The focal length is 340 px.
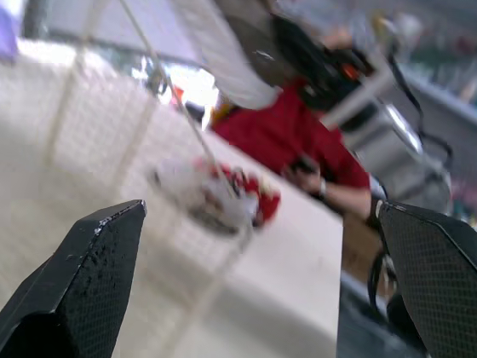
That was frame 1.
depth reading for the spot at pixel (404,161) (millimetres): 314
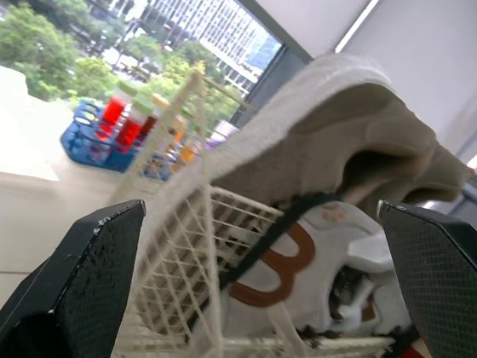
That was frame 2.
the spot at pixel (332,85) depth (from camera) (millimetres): 235
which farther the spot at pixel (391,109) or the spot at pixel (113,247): spot at pixel (391,109)
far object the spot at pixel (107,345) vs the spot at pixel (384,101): spot at pixel (384,101)
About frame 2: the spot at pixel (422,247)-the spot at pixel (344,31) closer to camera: spot at pixel (422,247)
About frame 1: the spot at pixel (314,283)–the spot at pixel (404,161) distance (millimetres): 257
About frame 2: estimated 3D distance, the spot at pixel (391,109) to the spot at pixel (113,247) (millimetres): 225
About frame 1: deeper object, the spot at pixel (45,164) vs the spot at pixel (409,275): spot at pixel (45,164)
